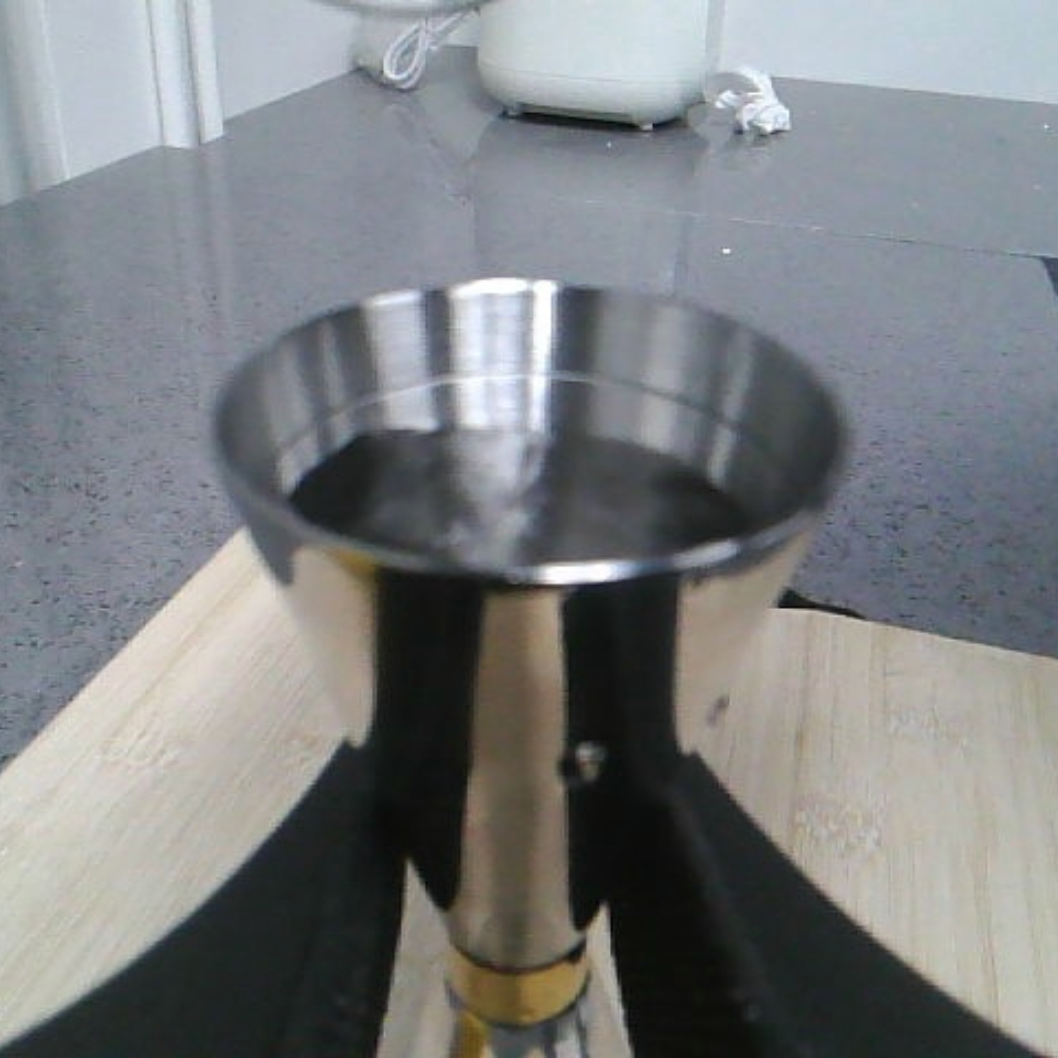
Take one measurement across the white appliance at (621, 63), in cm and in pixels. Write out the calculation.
True span ~ 20.1 cm
Opposite edges: (479, 63), (706, 63)
Span in the image = 706 - 479 = 227 px
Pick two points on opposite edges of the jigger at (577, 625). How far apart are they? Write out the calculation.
True span ~ 3.8 cm
Opposite edges: (344, 720), (810, 531)
Span in the image = sqrt((810 - 344)**2 + (720 - 531)**2) = 503 px
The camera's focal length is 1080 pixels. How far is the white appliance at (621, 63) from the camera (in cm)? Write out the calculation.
Distance = focal length * true span / span in the image = 1080 * 20.1 / 227 = 95.6 cm
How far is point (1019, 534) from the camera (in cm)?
40.6
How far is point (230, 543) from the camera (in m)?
0.338
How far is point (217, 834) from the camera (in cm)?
24.0
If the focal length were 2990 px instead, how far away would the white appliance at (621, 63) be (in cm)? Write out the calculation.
Distance = focal length * true span / span in the image = 2990 * 20.1 / 227 = 264.8 cm
